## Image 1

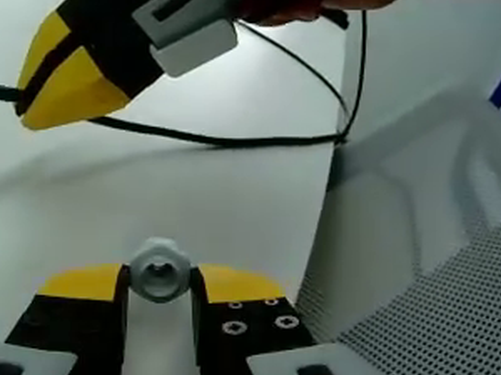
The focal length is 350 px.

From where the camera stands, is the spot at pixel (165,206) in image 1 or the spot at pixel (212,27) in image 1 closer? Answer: The spot at pixel (212,27) in image 1 is closer.
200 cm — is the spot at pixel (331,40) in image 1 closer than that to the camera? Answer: Yes.
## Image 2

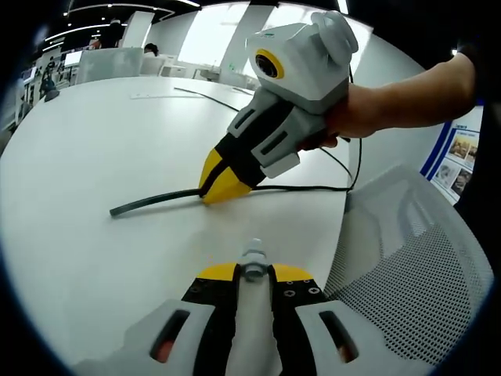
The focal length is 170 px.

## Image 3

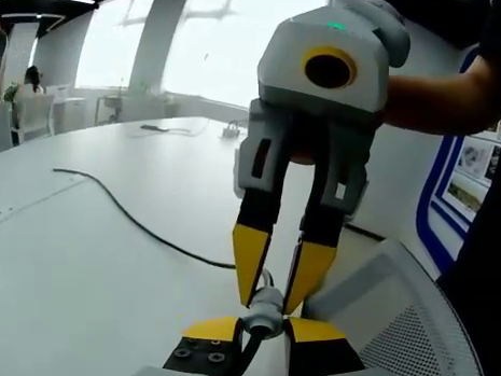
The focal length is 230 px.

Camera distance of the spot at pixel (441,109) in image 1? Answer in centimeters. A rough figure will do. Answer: Roughly 32 cm from the viewpoint.
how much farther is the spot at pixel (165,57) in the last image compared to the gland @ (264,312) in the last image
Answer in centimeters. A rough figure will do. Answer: 253 cm more distance.
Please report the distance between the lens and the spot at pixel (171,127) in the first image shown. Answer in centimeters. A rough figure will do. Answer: Around 25 cm.
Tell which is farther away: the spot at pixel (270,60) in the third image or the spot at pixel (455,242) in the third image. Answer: Probably the spot at pixel (455,242) in the third image.
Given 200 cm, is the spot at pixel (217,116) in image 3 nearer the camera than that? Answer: No.
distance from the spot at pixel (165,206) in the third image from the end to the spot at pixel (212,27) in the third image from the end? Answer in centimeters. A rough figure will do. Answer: That's roughly 11 cm.
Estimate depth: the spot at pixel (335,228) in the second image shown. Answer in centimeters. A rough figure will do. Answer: Maybe 22 cm.
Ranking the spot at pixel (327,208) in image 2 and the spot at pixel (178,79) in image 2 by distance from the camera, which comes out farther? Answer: The spot at pixel (178,79) in image 2 is the more distant one.
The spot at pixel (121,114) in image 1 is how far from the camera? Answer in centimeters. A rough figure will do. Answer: Maybe 23 cm.
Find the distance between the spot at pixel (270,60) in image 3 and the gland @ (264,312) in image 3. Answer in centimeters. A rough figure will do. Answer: roughly 13 cm
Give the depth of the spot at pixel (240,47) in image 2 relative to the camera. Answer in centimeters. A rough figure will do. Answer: 239 cm, roughly.
